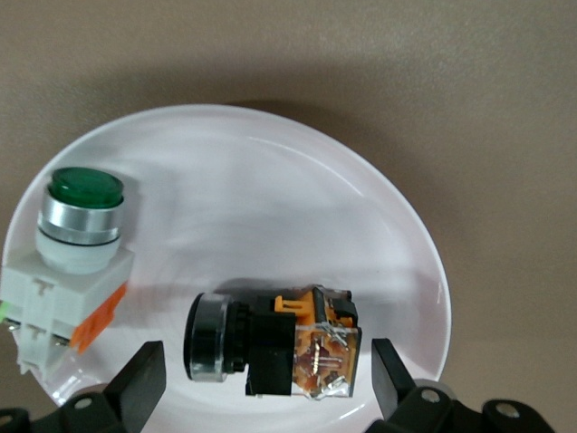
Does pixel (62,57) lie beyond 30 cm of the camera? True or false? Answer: False
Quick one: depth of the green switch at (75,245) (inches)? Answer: It's about 4.8 in away.
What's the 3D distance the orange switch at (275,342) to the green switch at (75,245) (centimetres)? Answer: About 8.0 cm apart.
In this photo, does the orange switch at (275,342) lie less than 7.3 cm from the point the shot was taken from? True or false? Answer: False
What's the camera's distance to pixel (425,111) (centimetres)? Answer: Close to 12.9 cm.
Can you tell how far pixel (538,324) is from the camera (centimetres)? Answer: About 15.5 cm from the camera.
